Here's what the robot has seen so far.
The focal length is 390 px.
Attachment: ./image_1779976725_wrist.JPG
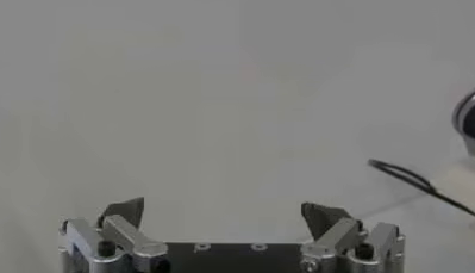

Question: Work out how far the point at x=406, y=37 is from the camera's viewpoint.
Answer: Roughly 0.637 m from the viewpoint.

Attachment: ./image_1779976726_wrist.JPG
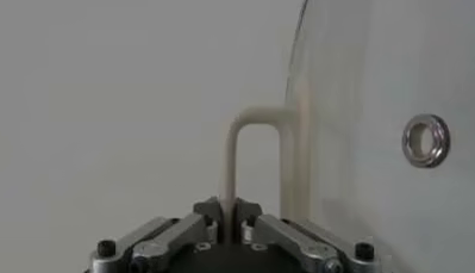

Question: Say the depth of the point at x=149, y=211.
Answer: About 0.515 m.

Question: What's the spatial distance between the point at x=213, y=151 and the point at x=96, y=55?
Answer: Roughly 0.194 m in a straight line.

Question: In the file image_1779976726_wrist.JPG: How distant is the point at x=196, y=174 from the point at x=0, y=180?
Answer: Close to 0.253 m.

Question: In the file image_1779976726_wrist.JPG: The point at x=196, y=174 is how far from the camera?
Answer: Depth: 0.517 m.

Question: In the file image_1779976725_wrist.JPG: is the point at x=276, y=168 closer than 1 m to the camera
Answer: Yes

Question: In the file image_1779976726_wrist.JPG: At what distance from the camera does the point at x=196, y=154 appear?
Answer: Close to 0.513 m.

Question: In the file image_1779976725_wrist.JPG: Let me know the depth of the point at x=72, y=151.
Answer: I'd say 0.632 m.

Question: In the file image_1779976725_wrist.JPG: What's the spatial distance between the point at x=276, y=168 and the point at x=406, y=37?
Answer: 0.295 m or so.

